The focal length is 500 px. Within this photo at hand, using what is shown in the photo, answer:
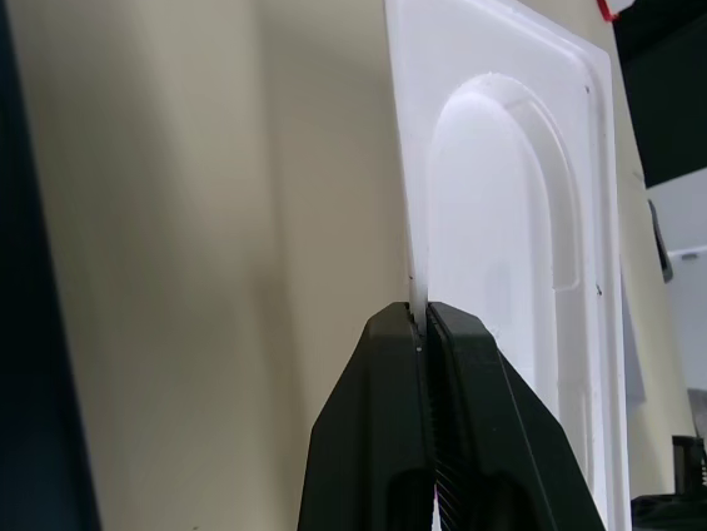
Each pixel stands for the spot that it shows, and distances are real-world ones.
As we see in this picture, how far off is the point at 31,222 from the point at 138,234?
0.81 inches

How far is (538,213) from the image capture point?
154 mm

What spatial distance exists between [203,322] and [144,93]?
56mm

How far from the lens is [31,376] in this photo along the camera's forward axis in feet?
0.299

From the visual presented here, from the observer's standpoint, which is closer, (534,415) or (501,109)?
(534,415)

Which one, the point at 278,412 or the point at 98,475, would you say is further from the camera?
the point at 278,412

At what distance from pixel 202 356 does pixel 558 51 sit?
0.470 feet

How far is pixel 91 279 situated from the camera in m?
0.102

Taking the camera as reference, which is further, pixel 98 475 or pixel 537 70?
pixel 537 70

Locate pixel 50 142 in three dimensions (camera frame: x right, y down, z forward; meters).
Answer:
(-0.060, -0.025, 0.100)

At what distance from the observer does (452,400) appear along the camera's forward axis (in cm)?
6.8

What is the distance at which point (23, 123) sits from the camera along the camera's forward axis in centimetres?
9.6

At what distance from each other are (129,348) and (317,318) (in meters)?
0.054

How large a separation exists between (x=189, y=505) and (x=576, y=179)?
0.142 metres

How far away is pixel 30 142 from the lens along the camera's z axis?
0.318 ft

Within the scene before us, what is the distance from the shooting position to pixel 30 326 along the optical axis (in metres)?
0.092

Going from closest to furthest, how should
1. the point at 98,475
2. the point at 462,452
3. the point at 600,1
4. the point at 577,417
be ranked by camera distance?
the point at 462,452 < the point at 98,475 < the point at 577,417 < the point at 600,1

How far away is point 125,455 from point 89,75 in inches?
3.18

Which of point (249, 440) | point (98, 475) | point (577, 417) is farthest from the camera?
point (577, 417)

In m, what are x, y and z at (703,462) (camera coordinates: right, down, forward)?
(0.187, 0.105, 0.249)

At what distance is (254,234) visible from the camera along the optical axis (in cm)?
13.4

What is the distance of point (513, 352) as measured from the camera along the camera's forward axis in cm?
14.4

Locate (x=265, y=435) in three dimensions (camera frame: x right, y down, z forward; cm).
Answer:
(-2.2, 4.3, 12.5)
